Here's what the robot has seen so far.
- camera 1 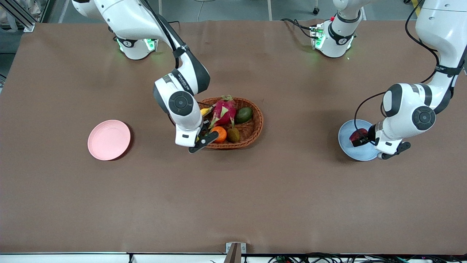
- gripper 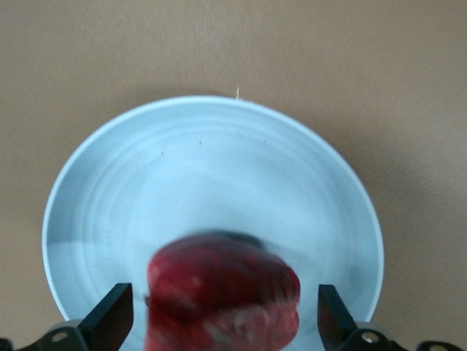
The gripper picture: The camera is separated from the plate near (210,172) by 18.8 cm.
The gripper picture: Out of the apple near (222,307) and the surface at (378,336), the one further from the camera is the apple near (222,307).
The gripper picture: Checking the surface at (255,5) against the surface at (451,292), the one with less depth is the surface at (255,5).
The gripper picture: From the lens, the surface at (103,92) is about 19.0 cm away.
